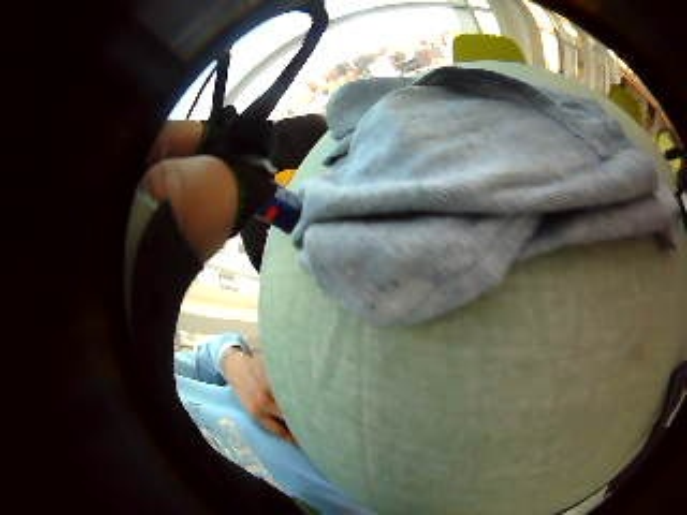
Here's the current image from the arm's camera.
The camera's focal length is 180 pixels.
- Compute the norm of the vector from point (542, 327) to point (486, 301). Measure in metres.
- roughly 0.040 m
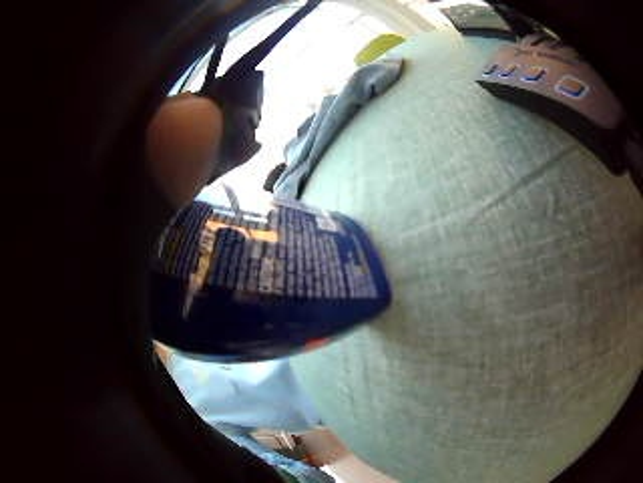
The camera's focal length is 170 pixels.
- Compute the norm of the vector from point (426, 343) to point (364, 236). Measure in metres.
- roughly 0.070 m
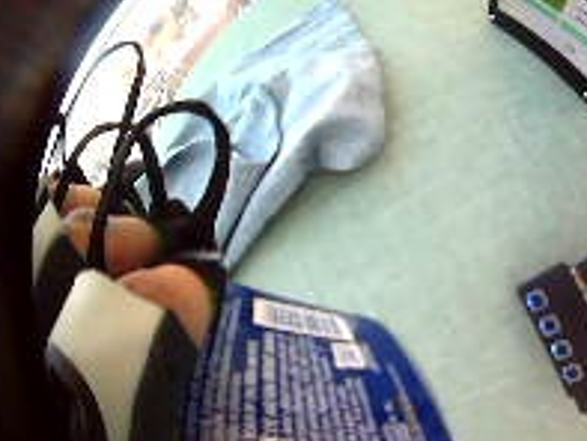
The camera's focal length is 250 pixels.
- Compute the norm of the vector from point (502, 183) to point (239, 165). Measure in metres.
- roughly 0.189 m
